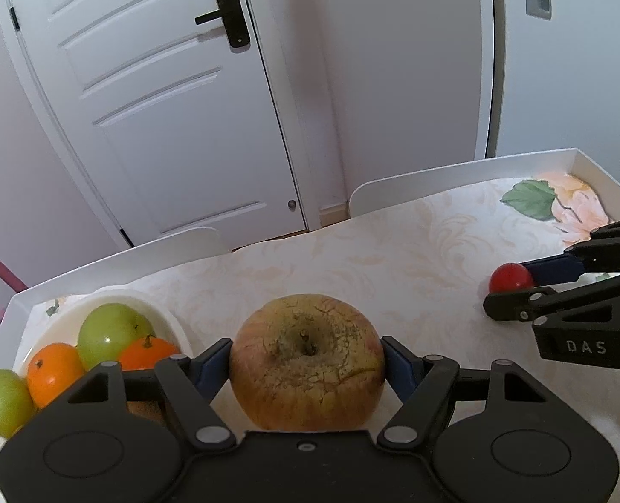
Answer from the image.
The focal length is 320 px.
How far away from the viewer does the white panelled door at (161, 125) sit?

954 mm.

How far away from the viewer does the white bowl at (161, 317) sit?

189 mm.

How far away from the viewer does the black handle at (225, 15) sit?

738 mm.

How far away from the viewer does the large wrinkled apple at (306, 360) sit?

117 mm.

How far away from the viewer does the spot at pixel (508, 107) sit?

287 mm.

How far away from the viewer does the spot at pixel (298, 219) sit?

1370 mm.

